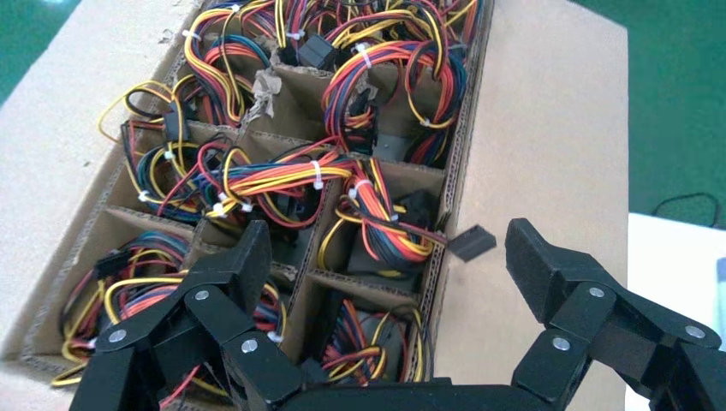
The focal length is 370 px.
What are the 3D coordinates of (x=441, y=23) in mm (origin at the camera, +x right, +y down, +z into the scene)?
(49, -117, 233)

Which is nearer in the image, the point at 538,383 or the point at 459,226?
the point at 538,383

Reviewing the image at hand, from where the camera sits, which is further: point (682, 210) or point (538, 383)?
point (682, 210)

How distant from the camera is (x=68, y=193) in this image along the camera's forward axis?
268 millimetres

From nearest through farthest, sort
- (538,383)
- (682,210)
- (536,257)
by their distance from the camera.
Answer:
1. (538,383)
2. (536,257)
3. (682,210)

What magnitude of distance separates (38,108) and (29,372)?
21.1 centimetres

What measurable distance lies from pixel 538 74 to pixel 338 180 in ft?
0.567

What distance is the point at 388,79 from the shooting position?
0.307 m

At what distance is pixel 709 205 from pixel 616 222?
1.127 m

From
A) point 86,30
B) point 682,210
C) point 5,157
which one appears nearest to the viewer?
point 5,157

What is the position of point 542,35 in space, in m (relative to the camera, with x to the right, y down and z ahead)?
(0.142, -0.139, 0.295)

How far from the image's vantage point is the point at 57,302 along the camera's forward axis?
0.825 feet

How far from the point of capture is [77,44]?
1.083 feet

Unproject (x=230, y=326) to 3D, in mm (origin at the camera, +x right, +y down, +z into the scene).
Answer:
(-33, 29, 93)

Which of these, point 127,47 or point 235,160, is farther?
point 127,47

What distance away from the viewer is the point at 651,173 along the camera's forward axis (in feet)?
3.537

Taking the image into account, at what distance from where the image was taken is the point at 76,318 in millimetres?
261

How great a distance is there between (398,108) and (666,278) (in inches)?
27.19

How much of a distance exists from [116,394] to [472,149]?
229mm

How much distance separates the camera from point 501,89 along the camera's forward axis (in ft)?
0.887

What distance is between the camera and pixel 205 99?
0.352 m

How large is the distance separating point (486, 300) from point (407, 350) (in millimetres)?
58

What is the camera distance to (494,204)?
24.2 cm
